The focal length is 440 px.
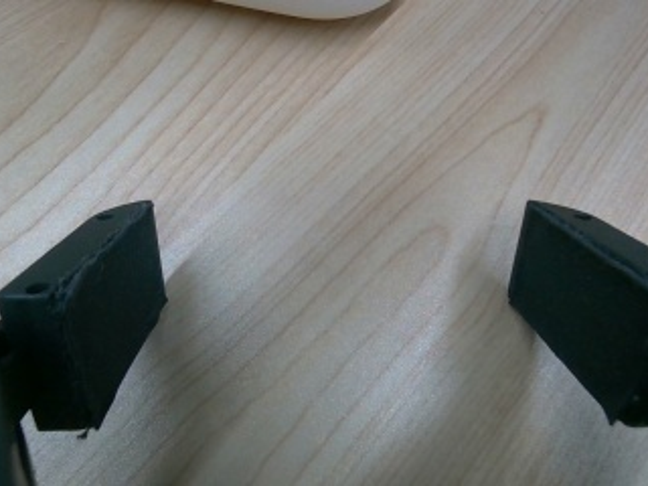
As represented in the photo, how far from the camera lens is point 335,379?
0.313ft

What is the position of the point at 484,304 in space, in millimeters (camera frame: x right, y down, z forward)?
(37, 14, 104)

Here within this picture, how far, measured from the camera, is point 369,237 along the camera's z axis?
4.28 inches

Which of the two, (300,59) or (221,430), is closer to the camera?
(221,430)

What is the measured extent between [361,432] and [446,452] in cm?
1.8

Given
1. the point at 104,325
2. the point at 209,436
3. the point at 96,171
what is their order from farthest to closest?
the point at 96,171, the point at 209,436, the point at 104,325

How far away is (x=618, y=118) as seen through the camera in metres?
0.126

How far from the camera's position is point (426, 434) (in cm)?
9.2

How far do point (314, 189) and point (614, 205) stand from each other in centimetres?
7.8

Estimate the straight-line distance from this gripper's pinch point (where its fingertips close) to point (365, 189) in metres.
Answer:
0.021

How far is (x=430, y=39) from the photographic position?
13.5 cm

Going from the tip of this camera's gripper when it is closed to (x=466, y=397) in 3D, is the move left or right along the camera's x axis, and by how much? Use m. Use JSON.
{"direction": "right", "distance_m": 0.024}

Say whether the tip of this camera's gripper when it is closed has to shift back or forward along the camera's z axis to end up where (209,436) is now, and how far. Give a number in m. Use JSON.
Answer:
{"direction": "back", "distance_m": 0.023}

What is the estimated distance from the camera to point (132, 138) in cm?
11.6

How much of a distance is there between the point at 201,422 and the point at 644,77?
0.507 feet

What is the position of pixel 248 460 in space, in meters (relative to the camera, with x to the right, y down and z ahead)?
(-0.016, 0.044, 0.088)

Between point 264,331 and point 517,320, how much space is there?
5.8 centimetres

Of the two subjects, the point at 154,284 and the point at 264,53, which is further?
the point at 264,53

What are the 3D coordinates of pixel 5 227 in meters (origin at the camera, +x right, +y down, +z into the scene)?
(-0.079, -0.004, 0.105)

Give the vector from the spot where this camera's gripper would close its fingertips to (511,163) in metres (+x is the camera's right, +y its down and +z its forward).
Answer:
(0.044, -0.028, 0.006)

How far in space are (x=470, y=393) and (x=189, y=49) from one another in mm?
120

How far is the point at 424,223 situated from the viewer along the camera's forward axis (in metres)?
0.111

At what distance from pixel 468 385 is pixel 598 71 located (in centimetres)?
10.3

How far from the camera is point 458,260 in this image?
0.353ft

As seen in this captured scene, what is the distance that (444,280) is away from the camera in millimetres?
105

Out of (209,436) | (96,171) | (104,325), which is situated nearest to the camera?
(104,325)
